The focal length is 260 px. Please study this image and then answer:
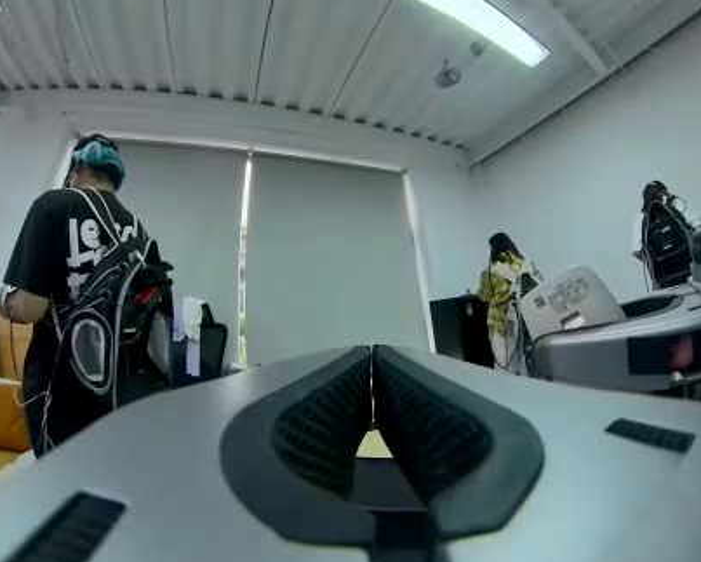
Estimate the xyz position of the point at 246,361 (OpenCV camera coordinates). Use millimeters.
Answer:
(-917, 727, 2311)

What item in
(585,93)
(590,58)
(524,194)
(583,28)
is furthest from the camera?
(524,194)

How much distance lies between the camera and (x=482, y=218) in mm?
3387

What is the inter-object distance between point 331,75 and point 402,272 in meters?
2.202

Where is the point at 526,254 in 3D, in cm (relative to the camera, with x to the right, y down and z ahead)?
(224.5, -25.0, 295.9)

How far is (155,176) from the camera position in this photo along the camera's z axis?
2115 millimetres

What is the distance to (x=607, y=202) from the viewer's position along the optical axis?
1.929 m

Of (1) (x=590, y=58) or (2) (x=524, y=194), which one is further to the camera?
(2) (x=524, y=194)

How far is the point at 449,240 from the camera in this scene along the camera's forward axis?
10.111 ft

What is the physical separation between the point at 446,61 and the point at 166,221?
9.230 feet

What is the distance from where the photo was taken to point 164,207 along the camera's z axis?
7.030ft

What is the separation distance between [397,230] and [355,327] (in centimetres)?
121.9

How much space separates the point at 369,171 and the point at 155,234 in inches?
94.68

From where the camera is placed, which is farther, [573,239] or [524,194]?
[524,194]

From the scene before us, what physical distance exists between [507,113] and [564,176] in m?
1.060

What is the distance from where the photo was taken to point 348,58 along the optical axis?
1738 millimetres

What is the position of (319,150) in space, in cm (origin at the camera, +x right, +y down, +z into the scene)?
(-36.4, -140.4, 261.6)

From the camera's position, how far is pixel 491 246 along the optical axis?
207.0 cm

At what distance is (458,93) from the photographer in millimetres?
2166

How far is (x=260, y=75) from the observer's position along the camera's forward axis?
1.868m

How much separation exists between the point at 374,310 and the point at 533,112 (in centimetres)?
300.8

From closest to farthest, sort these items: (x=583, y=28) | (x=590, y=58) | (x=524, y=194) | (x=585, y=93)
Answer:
(x=583, y=28), (x=590, y=58), (x=585, y=93), (x=524, y=194)
